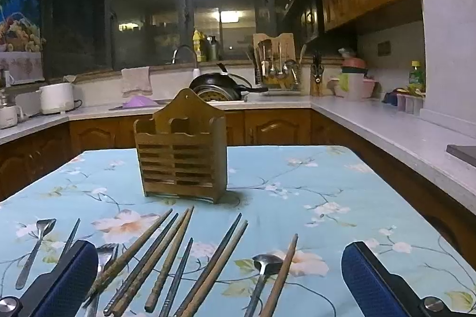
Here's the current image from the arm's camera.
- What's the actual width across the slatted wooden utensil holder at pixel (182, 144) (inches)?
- 6.1 in
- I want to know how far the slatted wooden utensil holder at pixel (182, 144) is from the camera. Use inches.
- 18.2 in
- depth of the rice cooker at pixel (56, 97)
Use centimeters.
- 176.4 cm
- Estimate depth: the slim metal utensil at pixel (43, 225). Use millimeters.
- 395 mm
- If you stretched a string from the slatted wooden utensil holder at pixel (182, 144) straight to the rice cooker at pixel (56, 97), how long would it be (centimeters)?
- 173.0 cm
